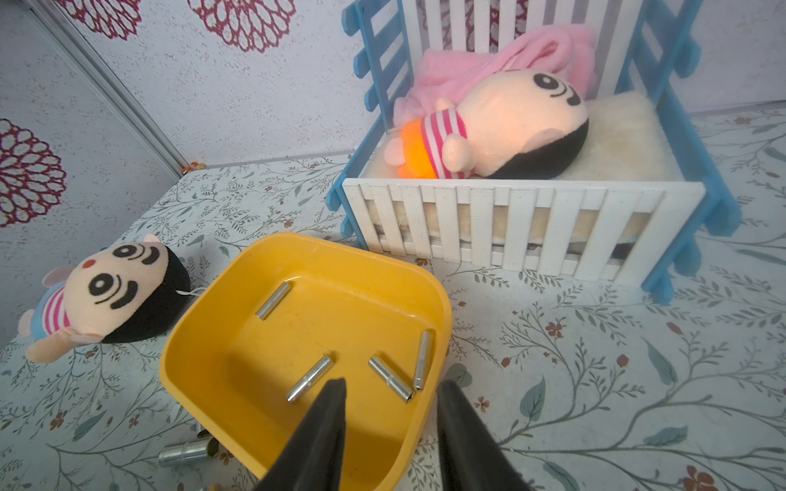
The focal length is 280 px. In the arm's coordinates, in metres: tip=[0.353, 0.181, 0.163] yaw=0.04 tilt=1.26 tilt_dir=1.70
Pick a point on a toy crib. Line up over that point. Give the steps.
Toy crib: pixel (686, 205)
Going straight down, the gripper lands at: (442, 469)
Offset right in the image ≈ 0.187 m
Offset up in the image ≈ 0.114 m
Image right, in the arm's axes = (cos(yaw), sin(yaw)) = (cos(0.04), sin(0.04)) = (0.999, 0.040)
Image up, in the arm's axes = (-sin(yaw), cos(yaw)) = (-0.040, 0.999)
Move = offset right * image right + offset up * image up = 0.187 * (0.999, 0.040) + 0.114 * (-0.040, 0.999) = (0.182, 0.121) m
Target = tip + move = (0.353, 0.181) + (0.182, 0.121) = (0.535, 0.302) m
Length of the move = sqrt(0.182^2 + 0.121^2) = 0.219 m
Lined up to begin with (within 0.02 m)? 0.219 >= 0.02, so no
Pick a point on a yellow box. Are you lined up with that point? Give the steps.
Yellow box: pixel (361, 304)
Going straight down, the gripper lands at: (442, 469)
Offset right in the image ≈ -0.071 m
Offset up in the image ≈ 0.135 m
Image right, in the arm's axes = (cos(yaw), sin(yaw)) = (cos(0.04), sin(0.04)) = (0.999, 0.040)
Image up, in the arm's axes = (-sin(yaw), cos(yaw)) = (-0.040, 0.999)
Move = offset right * image right + offset up * image up = -0.071 * (0.999, 0.040) + 0.135 * (-0.040, 0.999) = (-0.076, 0.132) m
Target = tip + move = (0.353, 0.181) + (-0.076, 0.132) = (0.277, 0.313) m
Length of the move = sqrt((-0.076)^2 + 0.132^2) = 0.152 m
Lined up (within 0.02 m)? 0.152 >= 0.02, so no
